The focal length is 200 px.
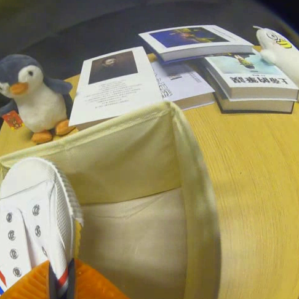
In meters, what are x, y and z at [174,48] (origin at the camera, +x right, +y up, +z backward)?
(0.078, 0.231, -0.365)

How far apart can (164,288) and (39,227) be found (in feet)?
0.682

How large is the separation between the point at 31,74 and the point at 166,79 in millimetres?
272

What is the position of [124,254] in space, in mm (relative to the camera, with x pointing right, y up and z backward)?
(-24, -166, -251)

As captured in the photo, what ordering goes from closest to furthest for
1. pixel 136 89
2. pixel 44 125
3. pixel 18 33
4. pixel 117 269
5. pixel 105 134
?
pixel 105 134 < pixel 117 269 < pixel 136 89 < pixel 44 125 < pixel 18 33

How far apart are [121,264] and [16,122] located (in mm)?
410

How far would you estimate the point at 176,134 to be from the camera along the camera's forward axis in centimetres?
17.3

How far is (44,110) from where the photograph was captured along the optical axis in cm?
37.2

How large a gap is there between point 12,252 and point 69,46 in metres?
0.708

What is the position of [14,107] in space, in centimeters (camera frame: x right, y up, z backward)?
(-28.2, 12.0, -36.9)

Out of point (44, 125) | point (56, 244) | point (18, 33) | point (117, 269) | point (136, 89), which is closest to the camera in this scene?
point (56, 244)

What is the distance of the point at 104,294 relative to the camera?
0.078 meters

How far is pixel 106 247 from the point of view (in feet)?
0.851

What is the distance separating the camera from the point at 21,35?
0.489m

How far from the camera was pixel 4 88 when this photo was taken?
0.296 metres

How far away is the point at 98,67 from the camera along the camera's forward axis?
0.449 meters

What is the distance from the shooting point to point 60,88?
37.1cm

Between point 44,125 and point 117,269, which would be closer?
point 117,269

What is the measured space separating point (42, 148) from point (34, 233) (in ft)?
0.317

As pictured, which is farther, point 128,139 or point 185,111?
point 185,111

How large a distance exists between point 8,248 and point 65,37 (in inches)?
27.67

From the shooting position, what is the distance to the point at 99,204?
30.1 centimetres

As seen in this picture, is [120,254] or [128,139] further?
[120,254]
